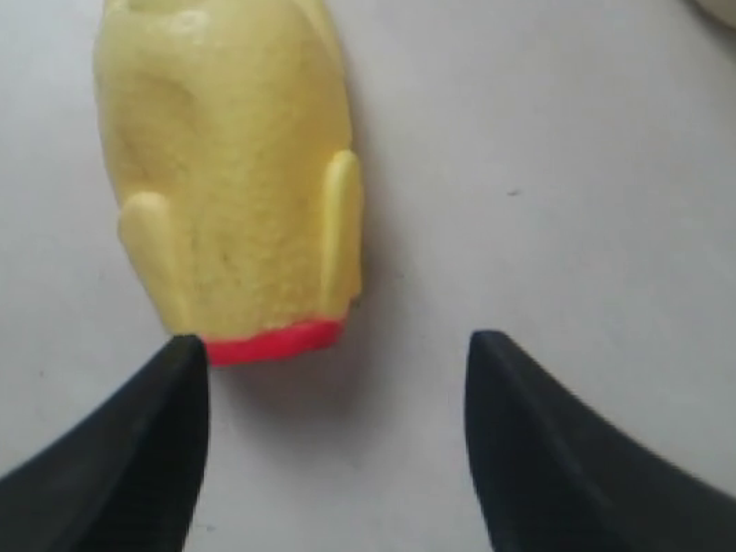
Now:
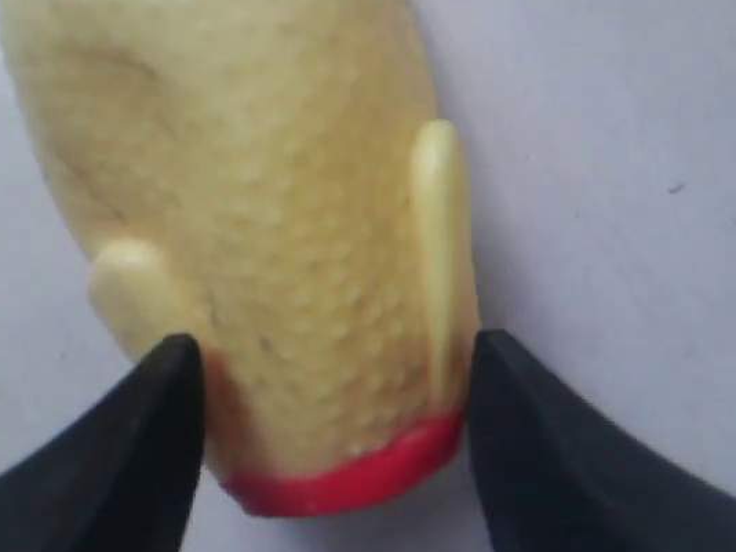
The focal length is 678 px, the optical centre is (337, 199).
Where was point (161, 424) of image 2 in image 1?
on the gripper
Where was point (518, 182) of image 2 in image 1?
[423, 195]
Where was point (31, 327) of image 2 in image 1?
[90, 269]
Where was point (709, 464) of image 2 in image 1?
hidden
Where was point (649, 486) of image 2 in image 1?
on the gripper
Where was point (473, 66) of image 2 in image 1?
[399, 119]
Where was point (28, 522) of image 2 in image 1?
on the gripper
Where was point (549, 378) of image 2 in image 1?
on the gripper
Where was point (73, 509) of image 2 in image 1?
on the gripper
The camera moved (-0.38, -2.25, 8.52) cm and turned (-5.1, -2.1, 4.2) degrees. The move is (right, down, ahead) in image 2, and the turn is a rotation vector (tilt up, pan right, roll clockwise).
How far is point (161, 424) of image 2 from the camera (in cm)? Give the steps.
Same point in image 1: it moves with the camera, so can't triangulate
Estimated depth: about 9.3 cm
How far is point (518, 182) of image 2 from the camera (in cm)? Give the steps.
Same point in image 1: (423, 195)
Lens distortion: small
Corrected for the turn = (423, 195) rotated by (5.1, 2.1, -4.2) degrees = (446, 127)
Parallax in x = 446 - 518 = -72 px
Pixels from centre = 446 - 337 = 109 px
Depth = (focal length * move right - pixels from centre * move ahead) / parallax = (678 * (-0.38) - 109 * 8.52) / (-72) = (-257.64 - 928.68) / (-72) = -1186.32 / (-72) = 16.5 cm
